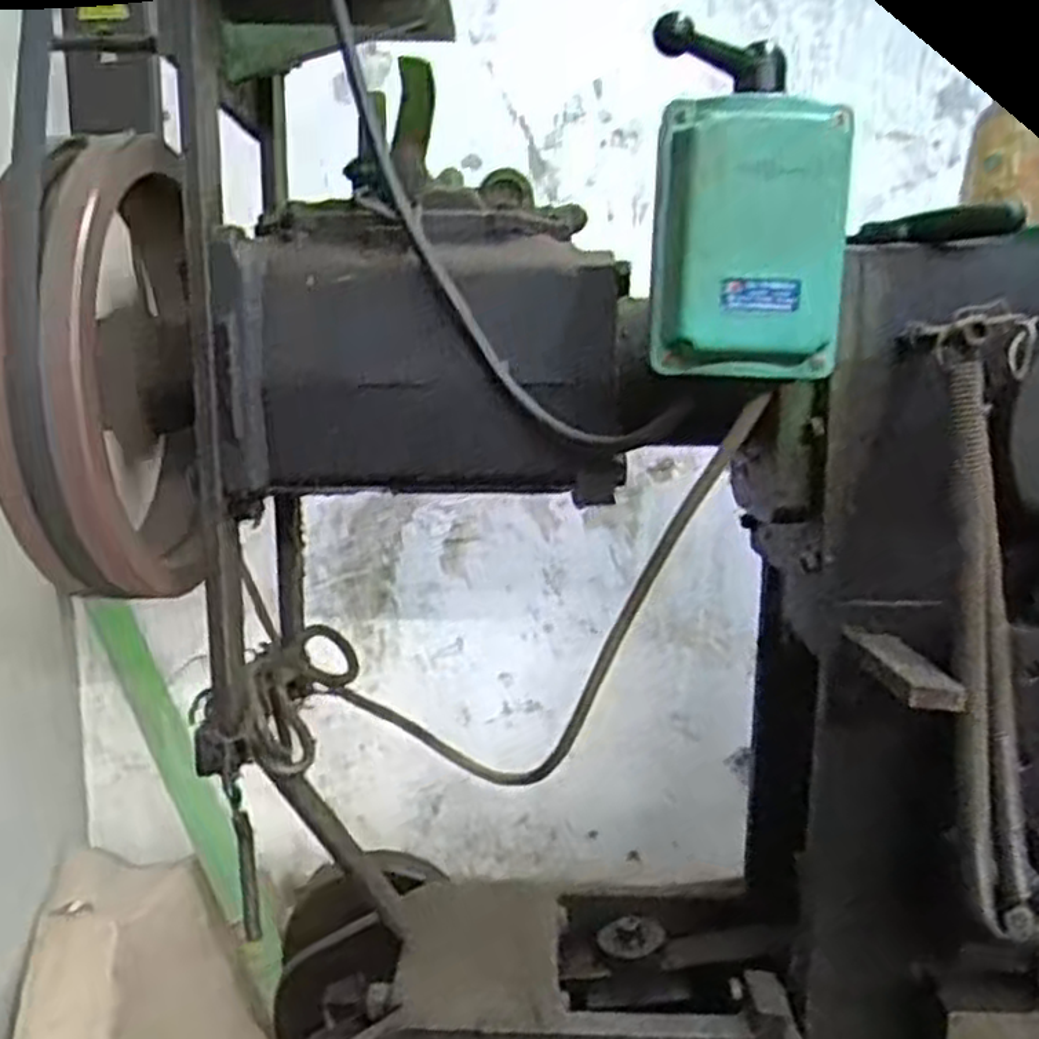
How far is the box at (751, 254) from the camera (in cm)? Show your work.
Opposite edges: (751, 93), (751, 379)
Actual span ~ 13.9 cm
Apparent span = 379 - 93 = 286 px
Focal length ~ 980 px
Distance from the camera = focal length * actual span / apparent span = 980 * 13.9 / 286 = 47.6 cm
